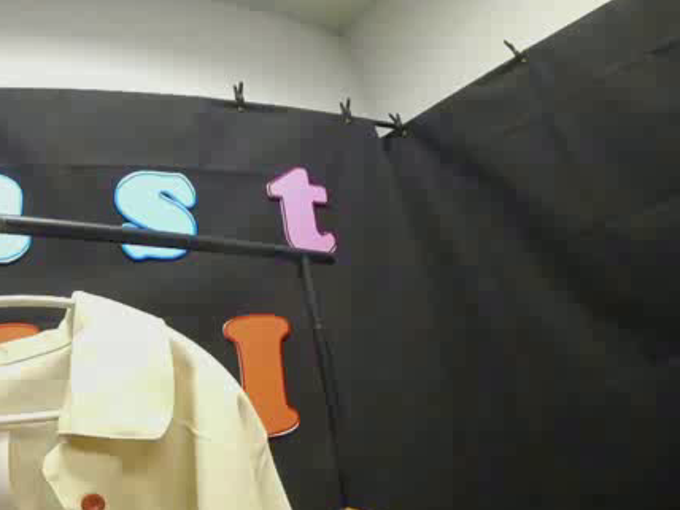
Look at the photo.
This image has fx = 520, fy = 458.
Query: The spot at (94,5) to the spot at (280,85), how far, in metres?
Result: 1.04 m
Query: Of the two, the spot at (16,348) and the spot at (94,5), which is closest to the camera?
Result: the spot at (16,348)
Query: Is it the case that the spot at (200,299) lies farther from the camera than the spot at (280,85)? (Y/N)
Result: N
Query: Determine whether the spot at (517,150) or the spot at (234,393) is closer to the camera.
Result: the spot at (234,393)
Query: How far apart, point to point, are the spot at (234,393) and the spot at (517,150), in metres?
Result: 1.35 m
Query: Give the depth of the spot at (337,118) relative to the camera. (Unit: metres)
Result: 1.71 m
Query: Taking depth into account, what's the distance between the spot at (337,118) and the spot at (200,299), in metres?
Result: 0.93 m
